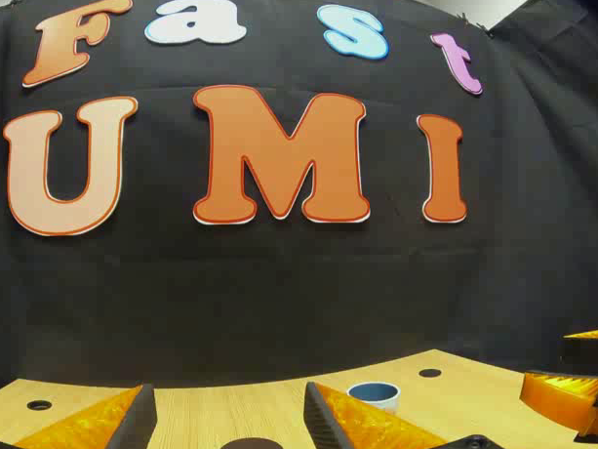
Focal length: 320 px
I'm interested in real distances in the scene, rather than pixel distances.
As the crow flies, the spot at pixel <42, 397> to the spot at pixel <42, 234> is 36.2 centimetres.
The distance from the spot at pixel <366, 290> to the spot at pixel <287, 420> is 35.3 centimetres.
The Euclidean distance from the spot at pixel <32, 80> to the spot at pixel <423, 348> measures 114.2 centimetres.
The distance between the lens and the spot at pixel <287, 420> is 37.0 centimetres.
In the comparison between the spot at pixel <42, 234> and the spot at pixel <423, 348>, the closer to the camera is the spot at pixel <42, 234>.
